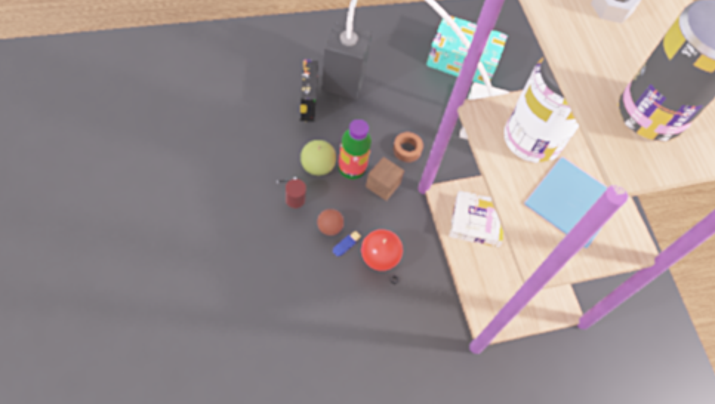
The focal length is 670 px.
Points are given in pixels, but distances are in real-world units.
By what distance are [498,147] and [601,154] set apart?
29.6 cm

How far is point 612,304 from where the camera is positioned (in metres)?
0.974

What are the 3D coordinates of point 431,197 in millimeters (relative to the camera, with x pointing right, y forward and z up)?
(126, 1153, 7)

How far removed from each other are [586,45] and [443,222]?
0.497 m

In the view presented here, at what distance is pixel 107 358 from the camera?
3.235ft

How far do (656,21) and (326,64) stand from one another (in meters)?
0.598

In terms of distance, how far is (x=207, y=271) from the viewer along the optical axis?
106.3 cm

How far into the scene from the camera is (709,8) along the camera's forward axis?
550 millimetres

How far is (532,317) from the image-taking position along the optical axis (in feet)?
3.508

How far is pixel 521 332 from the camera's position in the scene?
1.056 meters

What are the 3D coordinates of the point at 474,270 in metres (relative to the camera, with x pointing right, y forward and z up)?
(0.190, 1.098, -0.111)

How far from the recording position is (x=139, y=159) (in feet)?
3.756

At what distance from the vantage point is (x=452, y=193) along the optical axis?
3.808 feet

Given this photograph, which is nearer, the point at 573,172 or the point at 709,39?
the point at 709,39

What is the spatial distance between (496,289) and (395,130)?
338mm
